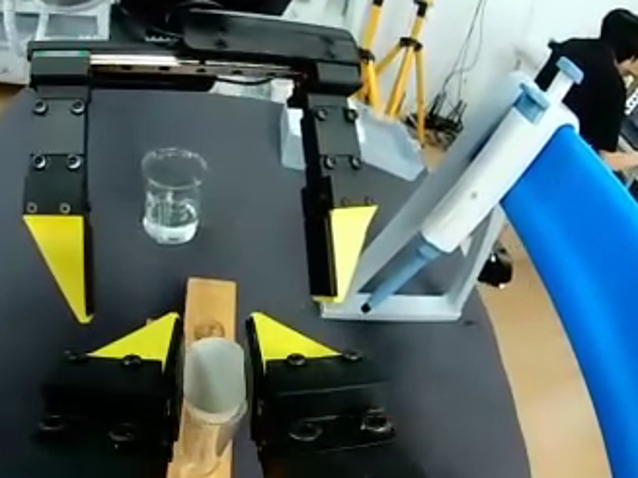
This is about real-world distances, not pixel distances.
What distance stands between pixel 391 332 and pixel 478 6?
2.402 meters

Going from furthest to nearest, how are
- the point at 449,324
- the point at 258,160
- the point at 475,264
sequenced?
1. the point at 258,160
2. the point at 449,324
3. the point at 475,264

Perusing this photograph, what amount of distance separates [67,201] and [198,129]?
49.6cm

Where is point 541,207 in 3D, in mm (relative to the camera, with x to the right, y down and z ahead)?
(136, -12, 223)

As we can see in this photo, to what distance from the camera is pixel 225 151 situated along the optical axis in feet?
1.807

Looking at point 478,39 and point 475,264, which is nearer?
point 475,264

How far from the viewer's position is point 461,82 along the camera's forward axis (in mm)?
2472

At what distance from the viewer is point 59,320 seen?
0.310 m

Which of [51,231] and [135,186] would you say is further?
[135,186]

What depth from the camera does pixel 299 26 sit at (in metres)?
0.150

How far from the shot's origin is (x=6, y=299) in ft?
0.984

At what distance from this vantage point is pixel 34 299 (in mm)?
312

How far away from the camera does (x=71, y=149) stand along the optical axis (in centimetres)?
11.5

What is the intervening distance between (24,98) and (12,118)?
0.062 metres

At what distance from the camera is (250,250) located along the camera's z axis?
0.442m

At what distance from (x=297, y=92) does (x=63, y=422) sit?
15.2 cm

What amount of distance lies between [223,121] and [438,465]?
54.4 cm

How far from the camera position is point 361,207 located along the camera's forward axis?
156 mm

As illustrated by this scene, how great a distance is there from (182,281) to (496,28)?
8.576 feet

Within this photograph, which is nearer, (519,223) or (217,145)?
(519,223)

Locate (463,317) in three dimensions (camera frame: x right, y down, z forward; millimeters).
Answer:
(172, 94, 459)

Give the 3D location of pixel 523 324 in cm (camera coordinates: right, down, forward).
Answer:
(89.7, 39.3, 160.0)

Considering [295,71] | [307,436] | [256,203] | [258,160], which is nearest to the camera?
[307,436]
